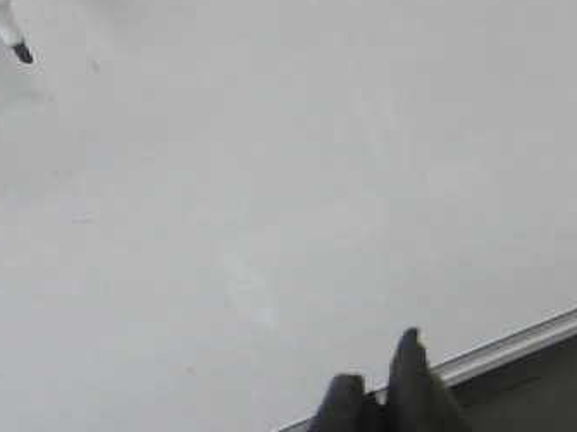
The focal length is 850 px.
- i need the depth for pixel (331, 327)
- Approximately 43.8 cm
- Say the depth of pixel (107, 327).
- Approximately 40.6 cm
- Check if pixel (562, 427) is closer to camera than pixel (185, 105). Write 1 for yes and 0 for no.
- 0
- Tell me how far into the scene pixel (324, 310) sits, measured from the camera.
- Approximately 43.2 cm
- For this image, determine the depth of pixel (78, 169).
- Approximately 37.2 cm
